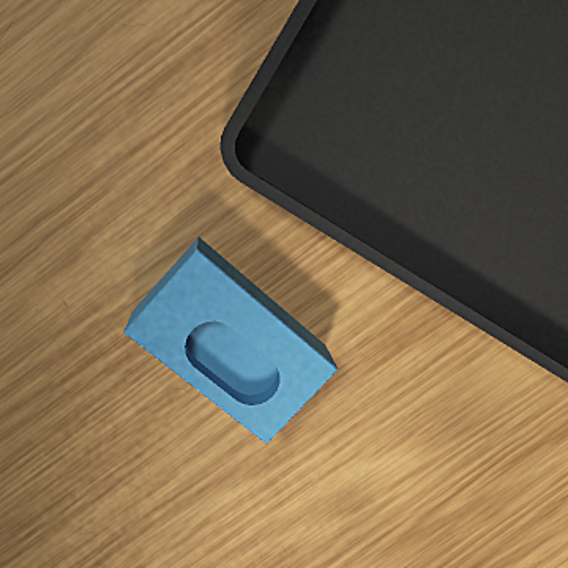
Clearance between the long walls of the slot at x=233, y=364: 2 centimeters
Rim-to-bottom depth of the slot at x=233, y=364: 1 centimeter
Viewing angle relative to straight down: 15°
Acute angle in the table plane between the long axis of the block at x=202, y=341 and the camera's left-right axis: 43°
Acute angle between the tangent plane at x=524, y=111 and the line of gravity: 90°
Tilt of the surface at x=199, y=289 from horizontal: 0°
